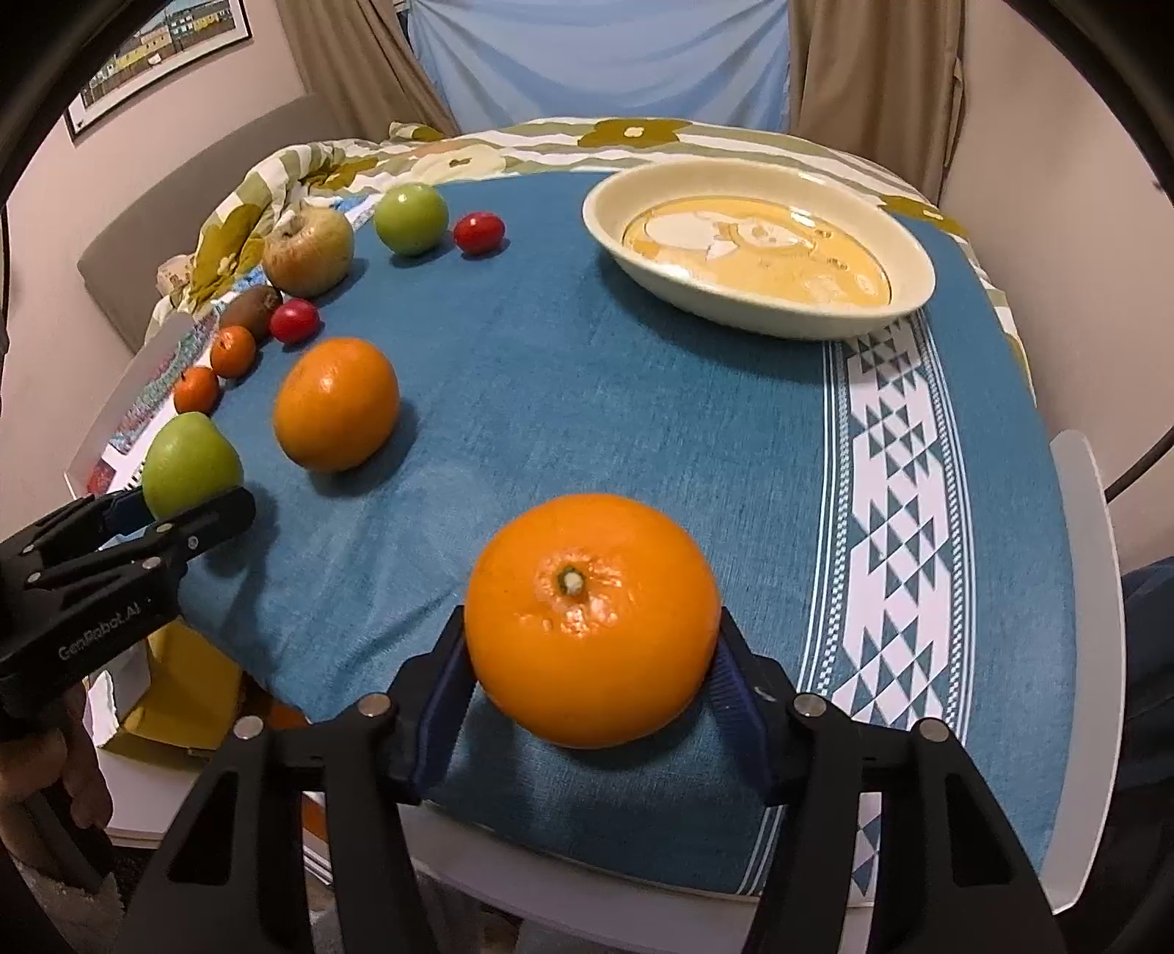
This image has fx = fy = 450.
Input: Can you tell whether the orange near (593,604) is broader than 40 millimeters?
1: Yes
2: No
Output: 1
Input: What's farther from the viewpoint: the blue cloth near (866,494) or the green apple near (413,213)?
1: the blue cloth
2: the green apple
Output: 2
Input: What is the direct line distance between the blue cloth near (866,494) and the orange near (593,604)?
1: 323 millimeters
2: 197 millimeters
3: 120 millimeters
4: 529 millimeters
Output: 3
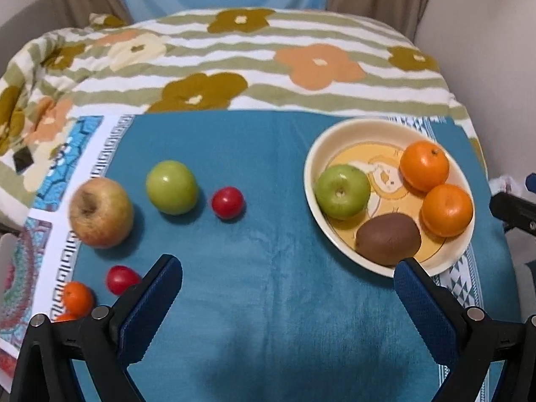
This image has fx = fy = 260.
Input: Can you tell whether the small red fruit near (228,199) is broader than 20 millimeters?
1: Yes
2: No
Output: 1
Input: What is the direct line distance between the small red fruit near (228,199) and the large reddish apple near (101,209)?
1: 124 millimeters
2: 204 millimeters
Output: 1
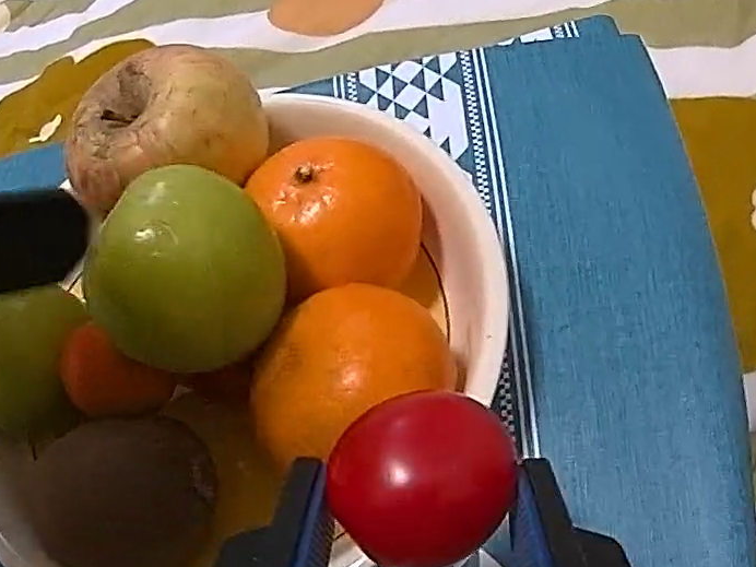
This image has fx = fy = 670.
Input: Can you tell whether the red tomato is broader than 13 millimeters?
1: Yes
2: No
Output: 1
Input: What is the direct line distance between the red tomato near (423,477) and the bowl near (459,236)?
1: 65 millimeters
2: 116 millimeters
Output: 2
